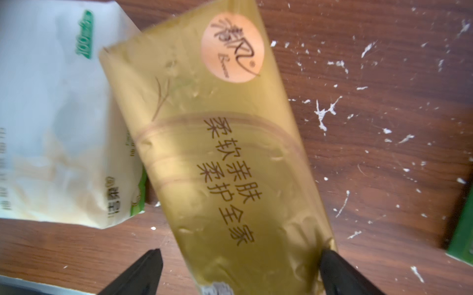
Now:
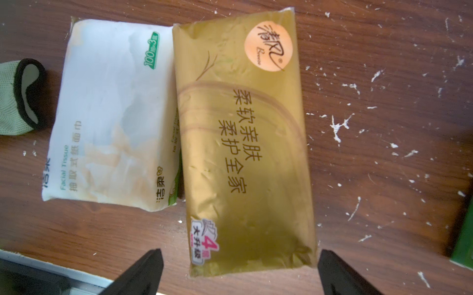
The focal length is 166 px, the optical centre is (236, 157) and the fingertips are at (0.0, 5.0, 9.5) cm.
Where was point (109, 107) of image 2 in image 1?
[37, 110]
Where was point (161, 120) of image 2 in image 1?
[105, 124]
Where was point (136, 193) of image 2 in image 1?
[81, 209]
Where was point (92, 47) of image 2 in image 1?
[10, 34]
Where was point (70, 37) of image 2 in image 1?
out of view
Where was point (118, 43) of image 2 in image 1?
[42, 27]
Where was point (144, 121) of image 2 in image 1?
[82, 125]
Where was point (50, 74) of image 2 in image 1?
out of view
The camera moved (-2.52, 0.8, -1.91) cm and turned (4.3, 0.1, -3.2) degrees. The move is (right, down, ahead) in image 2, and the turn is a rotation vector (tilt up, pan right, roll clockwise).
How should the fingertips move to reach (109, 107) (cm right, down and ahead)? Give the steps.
Same point in image 1: (37, 110)
Lens distortion: small
Corrected for the turn = (37, 110) rotated by (-4.3, -0.1, 3.2) degrees = (43, 112)
Disparity in x = 43 - 109 = -66 px
Pixels from centre = 43 - 236 = -193 px
Depth = (focal length × move right - pixels from centre × move ahead) / disparity = (166 × (-2.52) - (-193) × (-1.91)) / (-66) = (-418.32 - 368.63) / (-66) = -786.95 / (-66) = 11.9 cm
Right of the camera ≈ -9.1 cm
Down from the camera ≈ -3.4 cm
Offset = (right, down, depth) - fingertips = (-9.1, -3.4, 11.9) - (0.0, 5.0, 9.5) = (-9.1, -8.4, 2.4) cm
If I closed now, would that point be between the fingertips? no
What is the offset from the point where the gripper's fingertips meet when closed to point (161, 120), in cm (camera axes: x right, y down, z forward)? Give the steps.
Same point in image 1: (105, 124)
Lens distortion: small
Corrected for the turn = (105, 124) rotated by (-4.3, -0.1, 3.2) degrees = (108, 130)
Disparity in x = 108 - 161 = -53 px
Pixels from centre = 108 - 236 = -128 px
Depth = (focal length × move right - pixels from centre × move ahead) / disparity = (166 × (-2.52) - (-128) × (-1.91)) / (-53) = (-418.32 - 244.48) / (-53) = -662.8 / (-53) = 12.5 cm
Right of the camera = (x - centre x) × depth / focal length = (161 - 236) × 12.5 / 166 = -5.6 cm
Down from the camera = (y - centre y) × depth / focal length = (120 - 157) × 12.5 / 166 = -2.8 cm
Offset = (right, down, depth) - fingertips = (-5.6, -2.8, 12.5) - (0.0, 5.0, 9.5) = (-5.6, -7.8, 3.0) cm
If I closed now, would that point be between the fingertips? no
